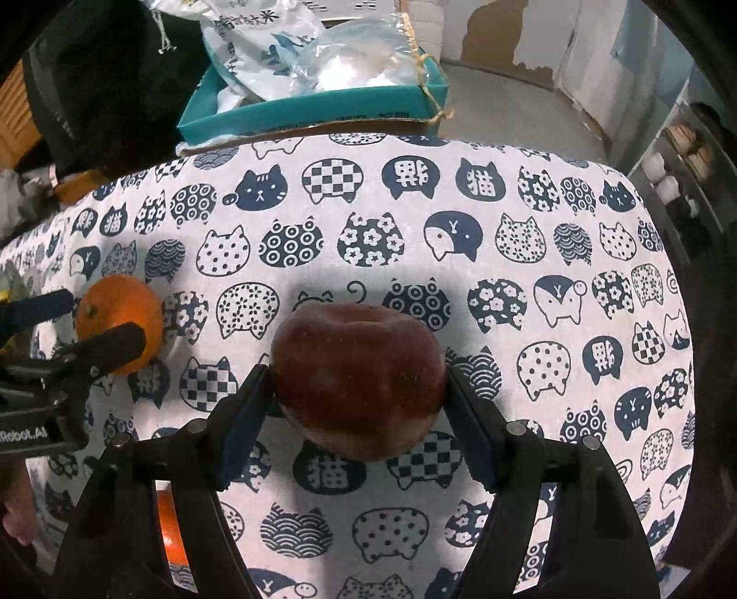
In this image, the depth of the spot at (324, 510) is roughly 12 cm.
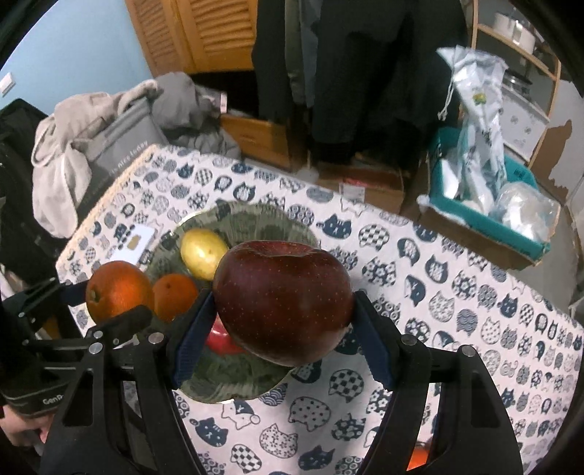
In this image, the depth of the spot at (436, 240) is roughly 25 cm.
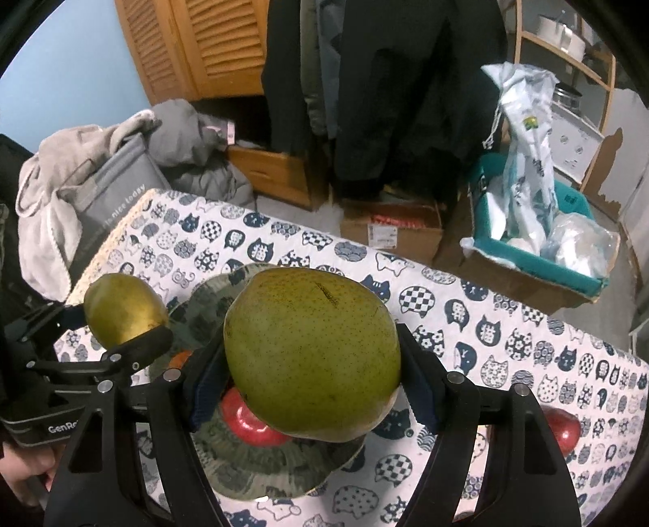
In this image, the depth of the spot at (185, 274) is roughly 34 cm.
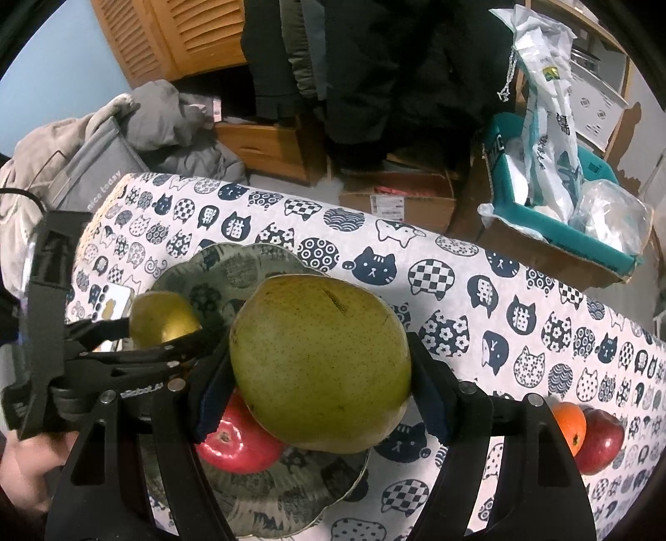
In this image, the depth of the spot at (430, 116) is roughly 38 cm.
